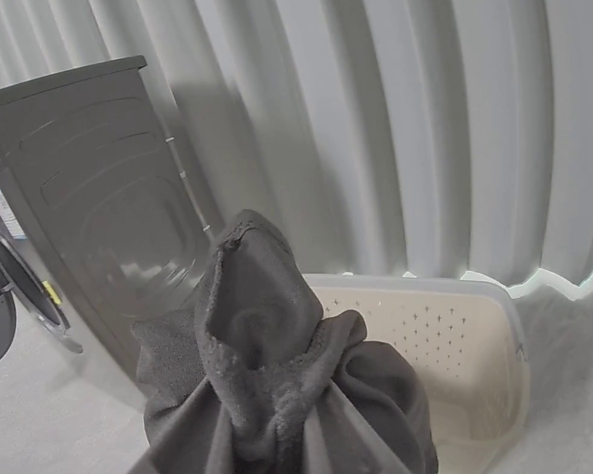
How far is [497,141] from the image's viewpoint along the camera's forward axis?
629 mm

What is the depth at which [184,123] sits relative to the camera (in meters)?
0.805

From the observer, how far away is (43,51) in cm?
81.7

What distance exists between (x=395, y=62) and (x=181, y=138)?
23.52 inches

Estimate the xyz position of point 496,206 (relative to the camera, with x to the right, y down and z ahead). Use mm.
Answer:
(502, -65, 716)

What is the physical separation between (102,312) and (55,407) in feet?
2.219

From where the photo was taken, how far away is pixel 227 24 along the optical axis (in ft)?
2.010

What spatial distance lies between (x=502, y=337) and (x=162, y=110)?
903mm

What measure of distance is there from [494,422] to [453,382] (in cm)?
18.9

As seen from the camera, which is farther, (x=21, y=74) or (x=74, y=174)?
(x=21, y=74)

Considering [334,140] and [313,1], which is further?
[334,140]

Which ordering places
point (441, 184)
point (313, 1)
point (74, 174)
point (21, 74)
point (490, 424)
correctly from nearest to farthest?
point (490, 424), point (74, 174), point (313, 1), point (441, 184), point (21, 74)

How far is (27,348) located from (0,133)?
126.6 cm

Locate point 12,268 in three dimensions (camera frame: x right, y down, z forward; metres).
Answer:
(-0.778, 0.115, 0.662)

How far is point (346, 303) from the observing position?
0.561 m

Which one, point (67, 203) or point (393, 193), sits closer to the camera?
point (67, 203)

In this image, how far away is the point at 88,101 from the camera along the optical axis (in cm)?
47.6

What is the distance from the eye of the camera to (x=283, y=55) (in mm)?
696

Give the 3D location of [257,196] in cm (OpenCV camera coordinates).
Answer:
(-12.0, -12.7, 96.5)

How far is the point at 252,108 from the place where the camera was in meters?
0.723

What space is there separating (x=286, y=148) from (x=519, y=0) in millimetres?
635

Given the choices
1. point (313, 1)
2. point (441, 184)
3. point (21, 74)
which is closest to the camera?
point (313, 1)

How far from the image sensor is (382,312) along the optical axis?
54.5cm
